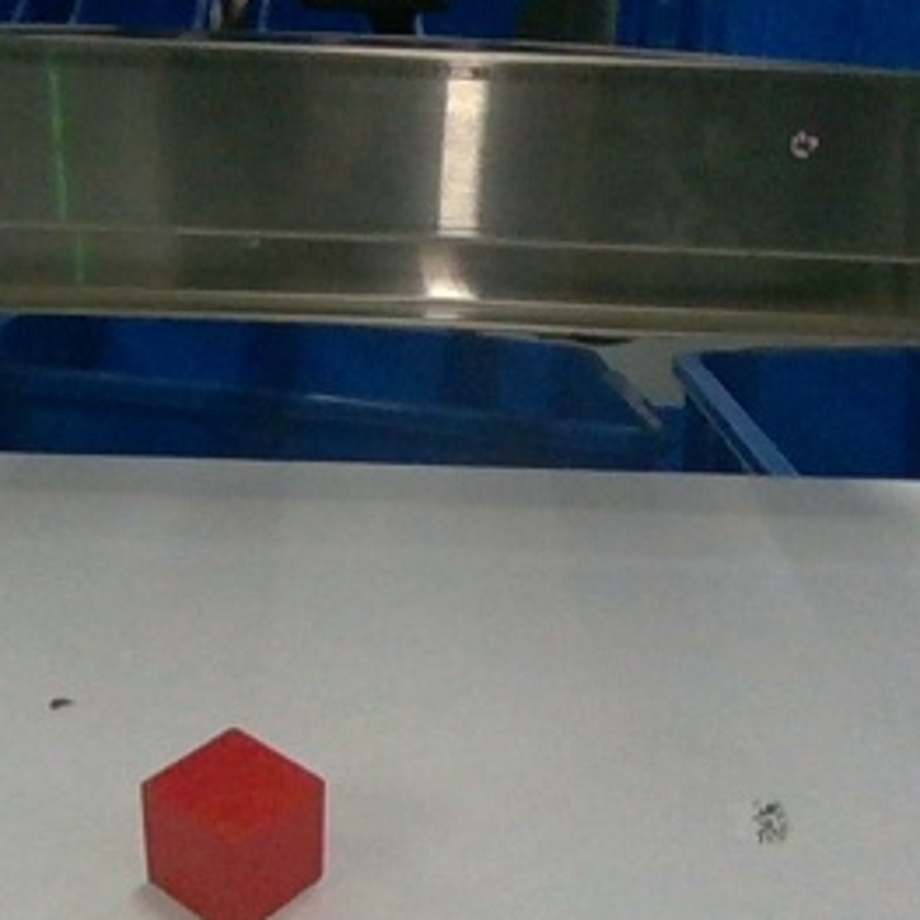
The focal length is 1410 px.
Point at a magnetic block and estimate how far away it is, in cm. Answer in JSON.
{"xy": [236, 830], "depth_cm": 35.7}
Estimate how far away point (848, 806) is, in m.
0.425
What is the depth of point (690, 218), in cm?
51.6
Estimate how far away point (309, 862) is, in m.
0.380
